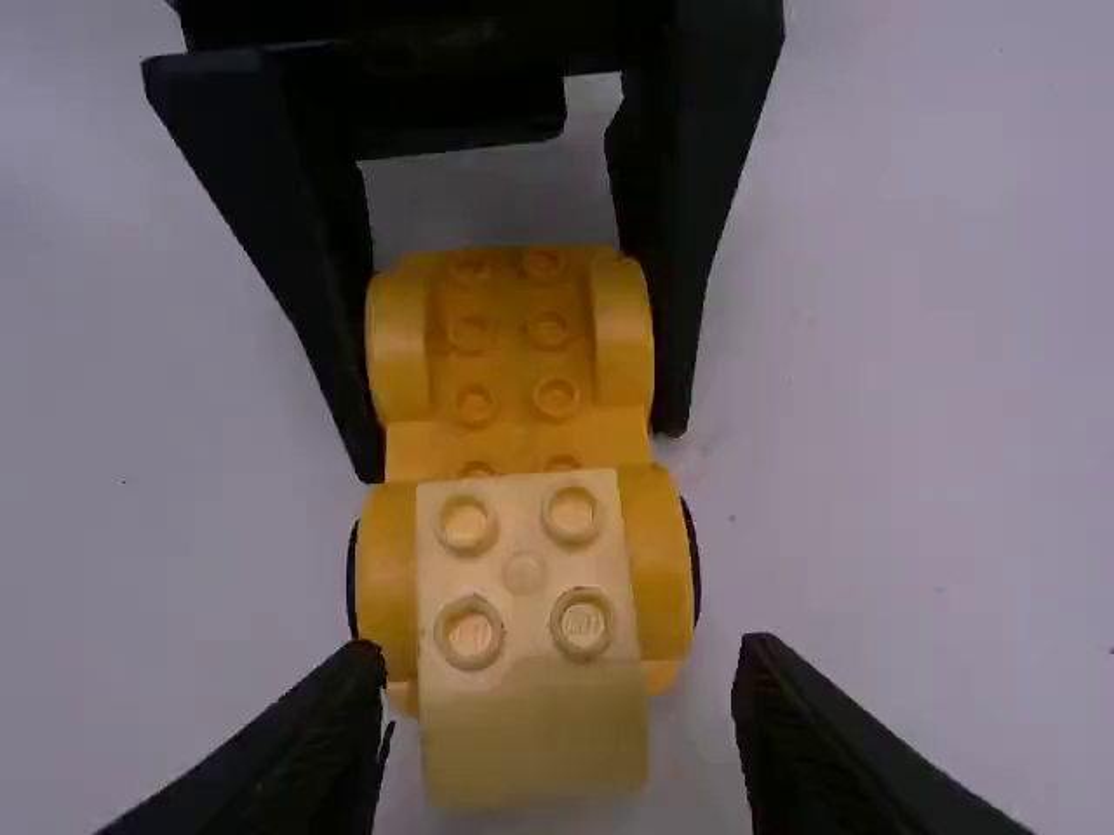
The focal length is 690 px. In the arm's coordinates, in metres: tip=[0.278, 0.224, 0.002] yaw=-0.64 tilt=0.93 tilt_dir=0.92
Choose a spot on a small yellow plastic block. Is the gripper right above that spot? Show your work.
Small yellow plastic block: pixel (531, 694)
Where the gripper would land: (564, 678)
Error right in the image ~ -0.005 m
Error up in the image ~ -0.002 m
Image right, in the arm's axes = (cos(yaw), sin(yaw)) = (cos(-0.64), sin(-0.64)) = (0.802, -0.597)
Image up, in the arm's axes = (-sin(yaw), cos(yaw)) = (0.597, 0.802)
Move = error right * image right + error up * image up = -0.005 * (0.802, -0.597) + (-0.002) * (0.597, 0.802) = (-0.005, 0.001) m
New position = tip + move = (0.278, 0.224) + (-0.005, 0.001) = (0.273, 0.225) m
Distance to move = sqrt((-0.005)**2 + 0.001**2) = 0.005 m
Lined up (within 0.02 m)? 0.005 < 0.02, so yes
